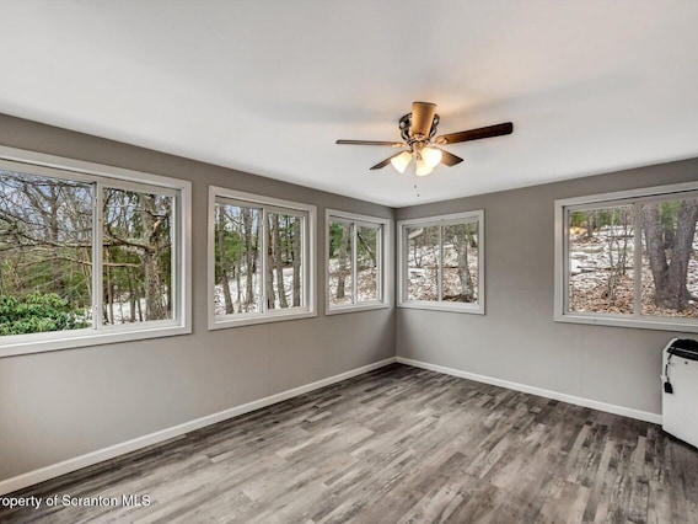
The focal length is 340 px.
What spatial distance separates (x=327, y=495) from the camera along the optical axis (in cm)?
223

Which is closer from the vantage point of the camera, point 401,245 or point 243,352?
point 243,352

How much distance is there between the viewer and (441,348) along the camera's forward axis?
16.3 ft

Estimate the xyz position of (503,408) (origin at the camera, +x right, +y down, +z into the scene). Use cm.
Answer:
(163, 156, 372)

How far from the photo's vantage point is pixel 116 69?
1739mm

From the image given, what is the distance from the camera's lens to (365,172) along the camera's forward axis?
3610mm

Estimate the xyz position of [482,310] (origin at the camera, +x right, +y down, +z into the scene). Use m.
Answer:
(1.74, 0.64, 4.58)

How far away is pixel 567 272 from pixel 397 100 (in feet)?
10.3

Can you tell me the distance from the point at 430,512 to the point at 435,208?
385 cm

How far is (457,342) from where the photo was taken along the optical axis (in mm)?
4808

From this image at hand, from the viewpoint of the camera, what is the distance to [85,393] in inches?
96.6

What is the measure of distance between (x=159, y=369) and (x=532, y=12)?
3.38 meters

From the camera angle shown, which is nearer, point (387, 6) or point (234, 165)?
point (387, 6)

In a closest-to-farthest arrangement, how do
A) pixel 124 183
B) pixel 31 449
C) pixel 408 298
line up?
pixel 31 449
pixel 124 183
pixel 408 298

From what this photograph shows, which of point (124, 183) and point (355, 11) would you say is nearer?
point (355, 11)

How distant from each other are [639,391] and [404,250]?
317cm

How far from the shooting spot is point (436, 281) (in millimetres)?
5146

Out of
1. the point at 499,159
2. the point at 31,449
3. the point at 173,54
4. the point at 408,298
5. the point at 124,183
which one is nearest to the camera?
the point at 173,54

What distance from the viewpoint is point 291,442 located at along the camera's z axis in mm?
2896

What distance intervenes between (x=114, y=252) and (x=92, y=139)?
0.89 meters

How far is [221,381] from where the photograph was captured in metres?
3.26

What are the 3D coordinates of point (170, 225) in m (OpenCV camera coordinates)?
(-1.64, -0.33, 3.04)

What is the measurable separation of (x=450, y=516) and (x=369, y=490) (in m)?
0.52
